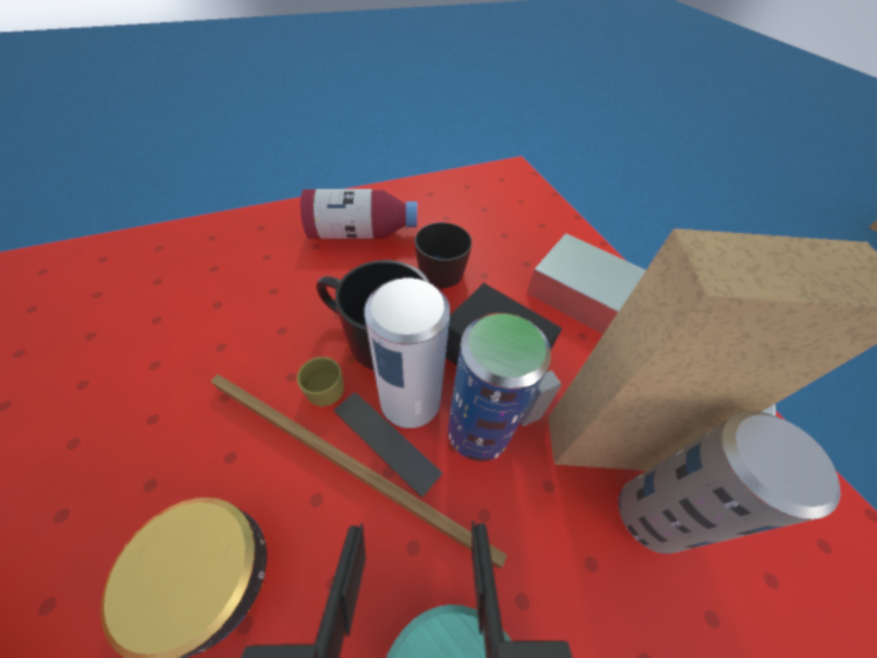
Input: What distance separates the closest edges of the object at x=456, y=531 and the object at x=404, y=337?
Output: 4.3 cm
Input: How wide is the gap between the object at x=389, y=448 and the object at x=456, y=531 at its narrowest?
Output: 0.5 cm
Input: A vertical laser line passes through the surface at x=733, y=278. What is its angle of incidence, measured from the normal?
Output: 0 deg
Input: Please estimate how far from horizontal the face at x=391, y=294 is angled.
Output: 0 deg
